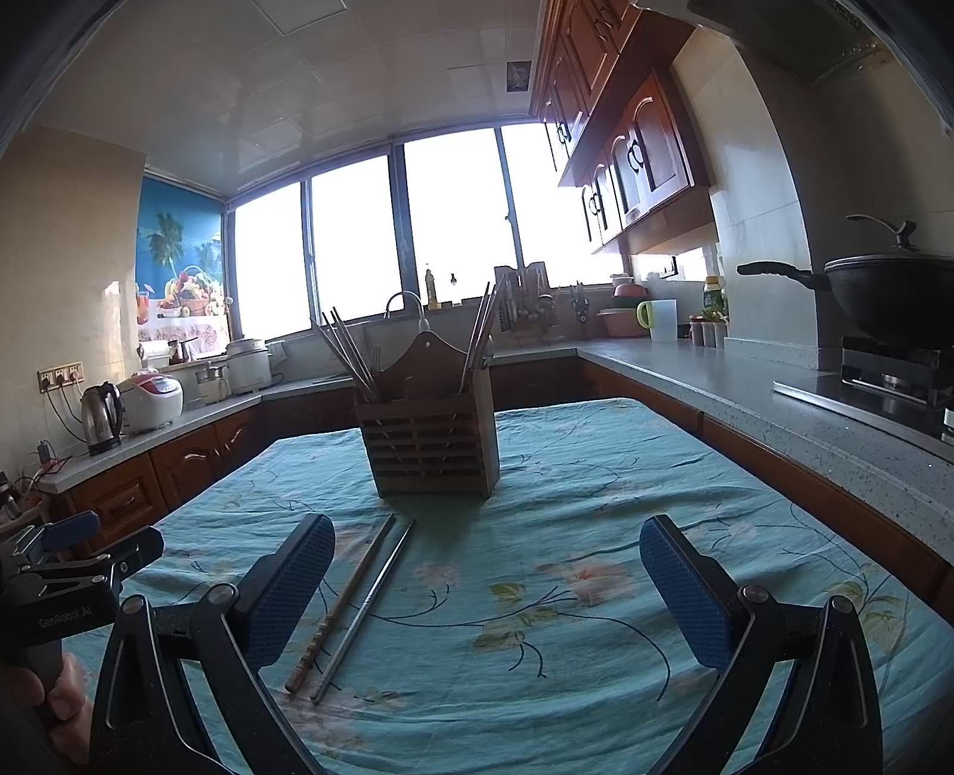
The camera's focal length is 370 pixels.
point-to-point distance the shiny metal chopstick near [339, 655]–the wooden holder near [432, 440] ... 9.7 in
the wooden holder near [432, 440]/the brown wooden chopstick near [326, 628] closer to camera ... the brown wooden chopstick
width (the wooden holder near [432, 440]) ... 6.1 in
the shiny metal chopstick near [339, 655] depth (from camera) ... 7.0 in
